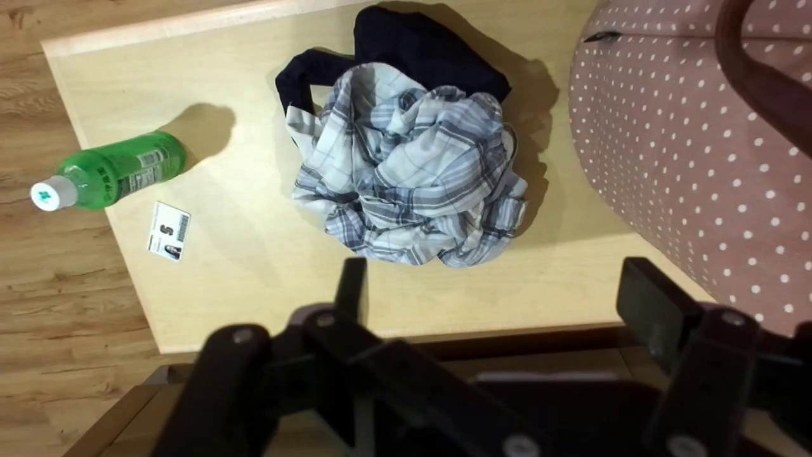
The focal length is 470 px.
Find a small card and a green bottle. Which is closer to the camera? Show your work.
Small card: at (169, 231), depth ≈ 69.8 cm
Green bottle: at (130, 167), depth ≈ 54.3 cm
Depths: 54.3 < 69.8
Closer to the camera: green bottle
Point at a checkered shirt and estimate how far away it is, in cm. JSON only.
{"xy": [412, 171], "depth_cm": 49.8}
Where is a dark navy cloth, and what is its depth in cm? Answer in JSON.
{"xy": [419, 51], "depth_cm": 50.9}
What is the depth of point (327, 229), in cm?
60.7
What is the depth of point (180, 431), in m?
0.081
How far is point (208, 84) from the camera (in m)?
0.616
